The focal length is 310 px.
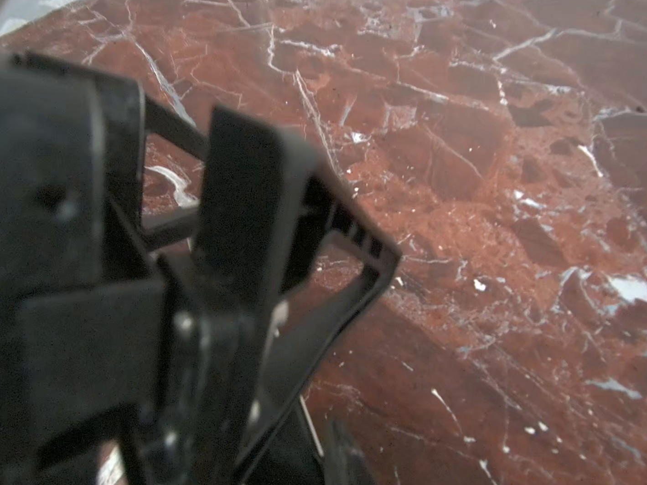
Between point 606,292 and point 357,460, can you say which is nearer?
point 357,460

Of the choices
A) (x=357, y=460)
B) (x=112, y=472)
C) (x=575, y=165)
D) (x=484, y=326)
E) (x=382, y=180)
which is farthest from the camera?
(x=575, y=165)

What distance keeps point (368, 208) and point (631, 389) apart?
0.477ft

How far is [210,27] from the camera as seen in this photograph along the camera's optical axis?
0.31 m

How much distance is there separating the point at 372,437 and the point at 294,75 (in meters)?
0.26

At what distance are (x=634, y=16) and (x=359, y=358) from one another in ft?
1.35

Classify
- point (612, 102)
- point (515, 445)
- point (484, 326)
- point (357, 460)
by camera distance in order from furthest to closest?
point (612, 102) > point (484, 326) > point (515, 445) > point (357, 460)

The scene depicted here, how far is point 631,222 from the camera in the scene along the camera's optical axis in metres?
0.22

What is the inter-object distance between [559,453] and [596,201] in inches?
5.83

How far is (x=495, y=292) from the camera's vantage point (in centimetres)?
18.2

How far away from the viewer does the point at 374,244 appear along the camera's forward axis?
0.08 m

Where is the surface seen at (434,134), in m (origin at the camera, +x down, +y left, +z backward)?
(-0.073, -0.077, -0.245)

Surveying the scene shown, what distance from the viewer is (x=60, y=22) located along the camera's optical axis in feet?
0.98

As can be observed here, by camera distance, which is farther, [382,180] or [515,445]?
[382,180]

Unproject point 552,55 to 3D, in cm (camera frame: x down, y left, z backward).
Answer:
(-14.9, -19.1, -30.8)

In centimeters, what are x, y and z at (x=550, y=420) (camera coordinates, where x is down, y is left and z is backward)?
(7.4, -9.8, -15.2)

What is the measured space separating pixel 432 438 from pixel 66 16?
0.48m

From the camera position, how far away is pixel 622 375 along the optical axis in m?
0.17

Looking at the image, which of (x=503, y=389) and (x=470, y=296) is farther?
(x=470, y=296)

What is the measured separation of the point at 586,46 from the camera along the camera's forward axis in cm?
31.7

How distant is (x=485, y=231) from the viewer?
20.3 cm

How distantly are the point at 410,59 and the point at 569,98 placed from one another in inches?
4.82

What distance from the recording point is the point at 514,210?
21.4 centimetres
